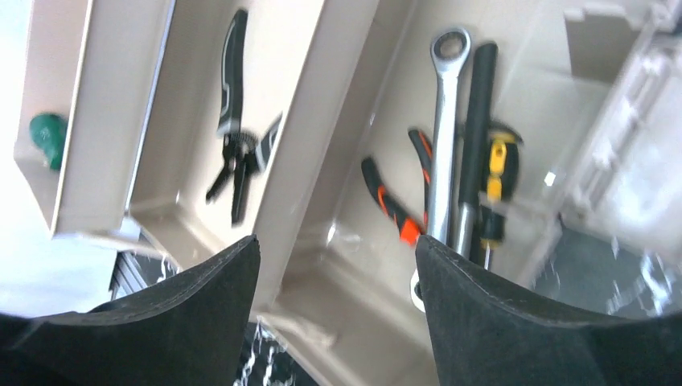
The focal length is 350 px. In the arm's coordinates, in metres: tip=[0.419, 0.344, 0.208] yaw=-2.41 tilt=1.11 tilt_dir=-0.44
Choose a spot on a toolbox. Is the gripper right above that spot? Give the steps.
Toolbox: pixel (339, 72)
Going straight down, the gripper lands at: (457, 236)
Gap right in the image ≈ -0.032 m
Gap up in the image ≈ 0.102 m
Image right, in the arm's axes = (cos(yaw), sin(yaw)) = (cos(-2.41), sin(-2.41)) = (-0.744, -0.668)
Image up, in the arm's axes = (-sin(yaw), cos(yaw)) = (0.668, -0.744)
Move = gap right · image right + gap up · image up = -0.032 · (-0.744, -0.668) + 0.102 · (0.668, -0.744) = (0.092, -0.055) m
Target = tip + move = (0.419, 0.344) + (0.092, -0.055) = (0.511, 0.289) m
Distance to move = √(0.092² + (-0.055)²) = 0.107 m
Lined up (within 0.02 m)? 0.107 ≥ 0.02, so no
